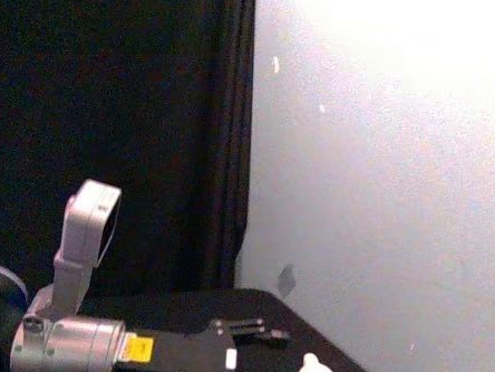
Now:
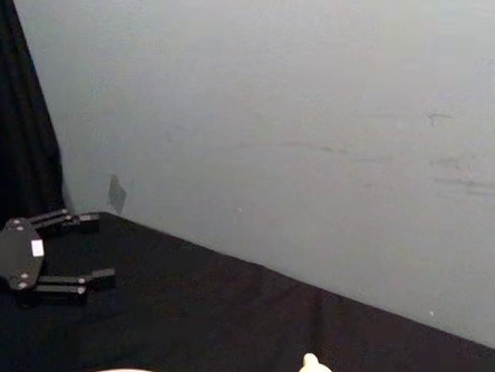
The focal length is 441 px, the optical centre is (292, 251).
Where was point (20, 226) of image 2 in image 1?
[220, 329]
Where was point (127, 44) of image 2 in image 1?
[343, 157]
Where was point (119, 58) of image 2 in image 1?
[331, 167]
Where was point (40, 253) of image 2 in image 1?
[232, 365]
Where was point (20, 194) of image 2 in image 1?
[203, 255]
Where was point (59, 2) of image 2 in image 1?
[291, 108]
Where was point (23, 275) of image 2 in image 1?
out of view
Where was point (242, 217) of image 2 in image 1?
[412, 354]
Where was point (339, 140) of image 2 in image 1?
out of view
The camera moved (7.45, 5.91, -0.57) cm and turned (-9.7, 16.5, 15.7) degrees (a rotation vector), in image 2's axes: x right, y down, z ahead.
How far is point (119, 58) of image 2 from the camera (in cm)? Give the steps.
Match in image 1: (331, 167)
Lens distortion: small
With the camera's turn undone = (331, 167) rotated by (9.7, -16.5, -15.7) degrees = (166, 94)
Parallax in x = 166 − 119 = 47 px
Pixels from centre = 166 − 292 = -126 px
Depth = (focal length × move right − pixels from centre × move ahead) / parallax = (441 × 7.45 − (-126) × (-0.57)) / 47 = (3285.45 − 71.82) / 47 = 3213.63 / 47 = 68.4 cm
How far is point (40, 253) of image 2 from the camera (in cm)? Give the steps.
Match in image 1: (232, 365)
Lens distortion: small
With the camera's turn undone = (232, 365) rotated by (9.7, -16.5, -15.7) degrees = (125, 324)
Parallax in x = 125 − 40 = 85 px
Pixels from centre = 125 − 292 = -167 px
Depth = (focal length × move right − pixels from centre × move ahead) / parallax = (441 × 7.45 − (-167) × (-0.57)) / 85 = (3285.45 − 95.19) / 85 = 3190.26 / 85 = 37.5 cm
